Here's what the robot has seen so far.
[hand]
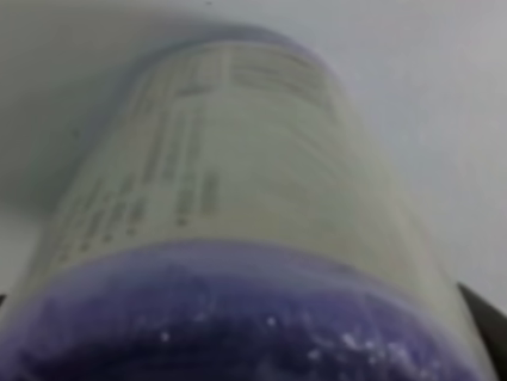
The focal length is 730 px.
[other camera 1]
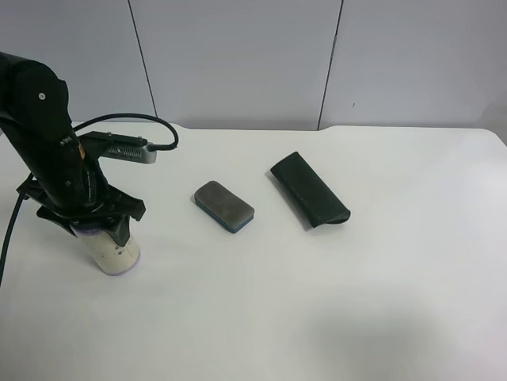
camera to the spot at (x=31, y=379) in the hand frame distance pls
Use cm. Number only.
6.9
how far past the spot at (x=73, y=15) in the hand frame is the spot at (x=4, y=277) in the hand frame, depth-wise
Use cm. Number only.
2.6
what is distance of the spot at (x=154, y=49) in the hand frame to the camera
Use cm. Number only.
16.6
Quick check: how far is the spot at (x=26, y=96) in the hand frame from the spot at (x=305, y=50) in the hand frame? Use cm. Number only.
6.6
